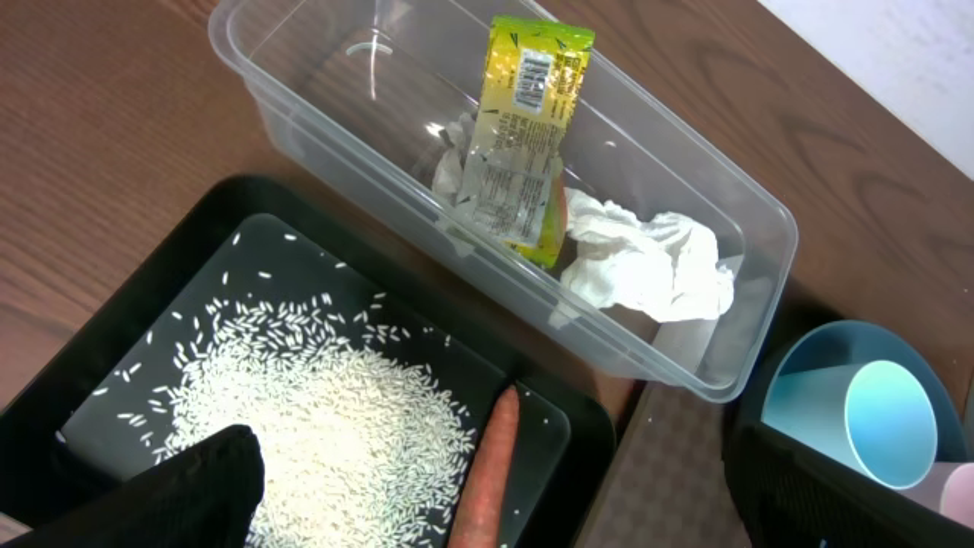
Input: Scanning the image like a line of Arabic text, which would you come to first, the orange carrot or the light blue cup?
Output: The light blue cup
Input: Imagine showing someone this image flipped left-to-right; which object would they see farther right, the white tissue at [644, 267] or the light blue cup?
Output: The white tissue
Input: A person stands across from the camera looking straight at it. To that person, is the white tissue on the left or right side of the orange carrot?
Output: Left
